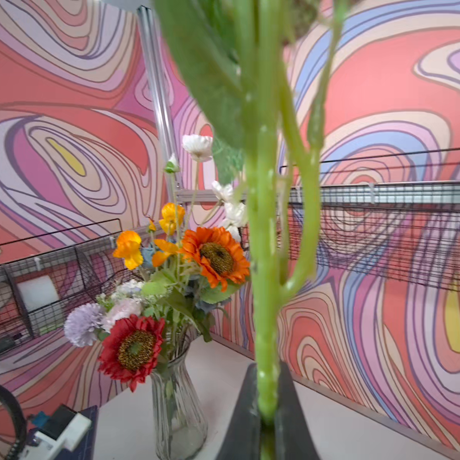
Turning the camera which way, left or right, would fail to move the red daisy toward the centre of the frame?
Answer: right
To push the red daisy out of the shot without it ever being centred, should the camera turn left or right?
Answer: right
